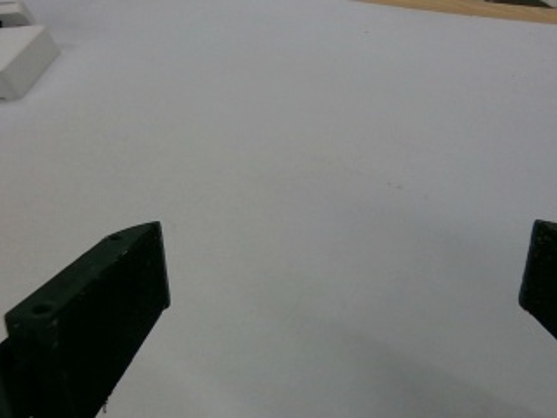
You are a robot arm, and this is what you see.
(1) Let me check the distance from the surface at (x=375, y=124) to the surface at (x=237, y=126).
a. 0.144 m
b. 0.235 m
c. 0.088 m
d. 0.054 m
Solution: c. 0.088 m
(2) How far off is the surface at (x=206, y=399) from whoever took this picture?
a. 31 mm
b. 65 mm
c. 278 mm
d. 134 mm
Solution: d. 134 mm
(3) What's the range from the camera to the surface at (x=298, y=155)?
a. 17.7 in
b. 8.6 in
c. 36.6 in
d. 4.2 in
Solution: b. 8.6 in
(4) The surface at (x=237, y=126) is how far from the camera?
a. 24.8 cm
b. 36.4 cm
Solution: a. 24.8 cm
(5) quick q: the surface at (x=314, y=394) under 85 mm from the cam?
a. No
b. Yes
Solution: a. No
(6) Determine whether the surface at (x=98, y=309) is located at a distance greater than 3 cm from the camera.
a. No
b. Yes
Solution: b. Yes
